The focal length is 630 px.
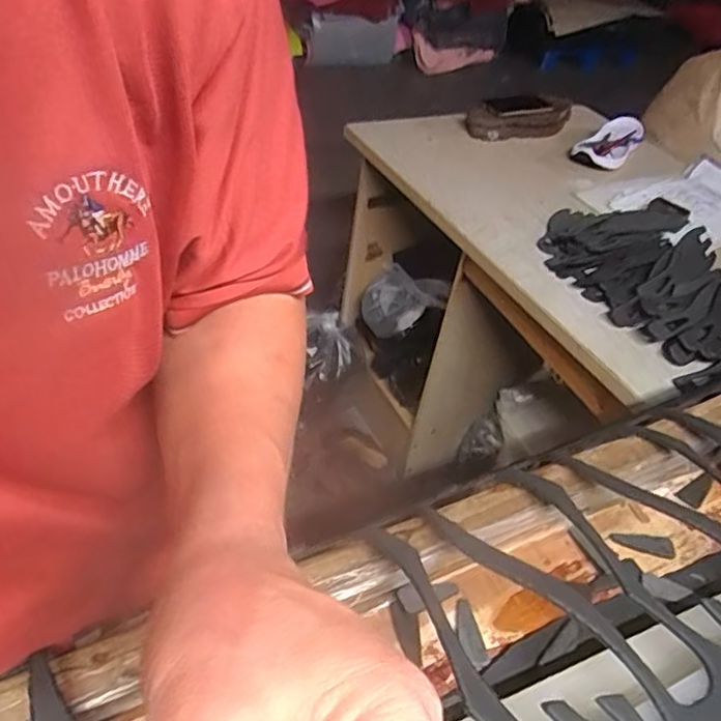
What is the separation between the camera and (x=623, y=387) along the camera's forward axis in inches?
32.72

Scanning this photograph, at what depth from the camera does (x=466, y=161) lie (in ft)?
4.13

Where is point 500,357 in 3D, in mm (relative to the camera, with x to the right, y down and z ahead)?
(300, -6, 1352)

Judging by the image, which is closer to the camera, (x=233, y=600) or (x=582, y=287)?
(x=233, y=600)

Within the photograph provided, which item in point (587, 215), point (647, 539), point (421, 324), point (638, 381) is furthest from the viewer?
point (421, 324)

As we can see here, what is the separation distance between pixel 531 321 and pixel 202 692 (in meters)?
0.86

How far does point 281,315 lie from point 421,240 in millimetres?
1094

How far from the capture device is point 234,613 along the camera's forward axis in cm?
17.2

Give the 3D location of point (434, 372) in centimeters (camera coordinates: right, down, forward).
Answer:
(15.5, 2.5, 132.2)

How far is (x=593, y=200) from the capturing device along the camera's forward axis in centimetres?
120.0

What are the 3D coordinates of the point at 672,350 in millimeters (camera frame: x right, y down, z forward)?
(423, -13, 858)

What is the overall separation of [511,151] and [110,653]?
1248 mm

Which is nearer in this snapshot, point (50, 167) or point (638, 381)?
point (50, 167)

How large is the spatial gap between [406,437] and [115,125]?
52.19 inches

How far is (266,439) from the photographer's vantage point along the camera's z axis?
25.9 cm

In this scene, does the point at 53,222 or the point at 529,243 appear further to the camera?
the point at 529,243

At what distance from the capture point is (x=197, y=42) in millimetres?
223

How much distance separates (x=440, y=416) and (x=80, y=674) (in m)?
1.18

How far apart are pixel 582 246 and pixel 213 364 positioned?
83.9cm

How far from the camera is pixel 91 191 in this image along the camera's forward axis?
0.670 ft

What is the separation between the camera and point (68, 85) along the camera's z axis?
0.19m

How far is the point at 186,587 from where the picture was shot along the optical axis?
18.2 centimetres

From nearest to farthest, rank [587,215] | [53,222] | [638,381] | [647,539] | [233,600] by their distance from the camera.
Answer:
[233,600]
[53,222]
[647,539]
[638,381]
[587,215]
